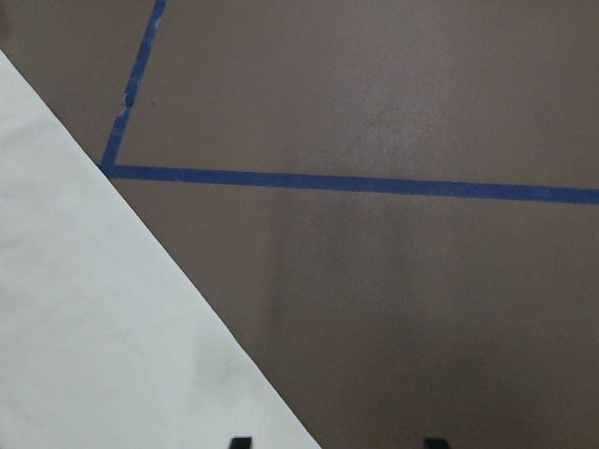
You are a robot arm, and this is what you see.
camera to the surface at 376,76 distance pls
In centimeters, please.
The estimated depth of the surface at 376,76 from the camera is 30.1 centimeters.
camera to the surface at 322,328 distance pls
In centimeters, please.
The estimated depth of the surface at 322,328 from the camera is 24.1 centimeters.
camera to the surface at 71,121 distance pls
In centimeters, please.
The estimated depth of the surface at 71,121 from the camera is 31.5 centimeters.
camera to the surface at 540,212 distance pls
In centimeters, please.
The estimated depth of the surface at 540,212 from the camera is 25.3 centimeters.
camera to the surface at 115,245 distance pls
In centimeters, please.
The estimated depth of the surface at 115,245 from the camera is 27.3 centimeters.
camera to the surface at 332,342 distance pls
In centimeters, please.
The estimated depth of the surface at 332,342 from the camera is 23.8 centimeters.
